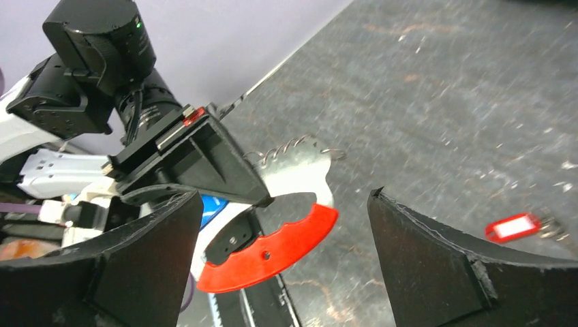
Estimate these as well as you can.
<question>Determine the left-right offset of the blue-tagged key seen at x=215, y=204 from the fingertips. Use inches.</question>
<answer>Maybe 2.2 inches to the left.</answer>
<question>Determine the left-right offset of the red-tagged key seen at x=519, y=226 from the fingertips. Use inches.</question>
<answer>Maybe 9.4 inches to the right.</answer>
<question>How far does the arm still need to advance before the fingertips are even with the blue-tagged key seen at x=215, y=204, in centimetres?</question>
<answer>That'd be 4.4 centimetres.</answer>
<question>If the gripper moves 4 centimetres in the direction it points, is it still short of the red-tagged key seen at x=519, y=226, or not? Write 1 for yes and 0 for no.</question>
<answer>1</answer>
